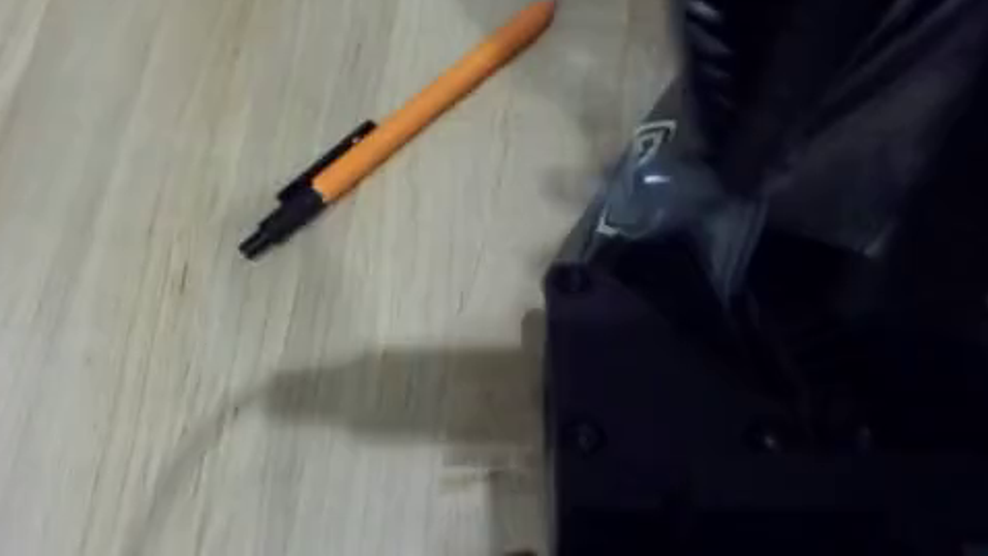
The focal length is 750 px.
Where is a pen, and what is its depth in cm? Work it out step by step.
Location: (375, 141)
Endpoints: (240, 250), (548, 1)
Apparent size = √((548 − 240)² + (250 − 1)²) = 396 px
Physical size ≈ 14.5 cm
Depth = focal length × physical size ÷ apparent size = 750 × 14.5 ÷ 396 = 27.5 cm
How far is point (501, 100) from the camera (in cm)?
28.5
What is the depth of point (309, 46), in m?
0.292
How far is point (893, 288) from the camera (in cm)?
16.0
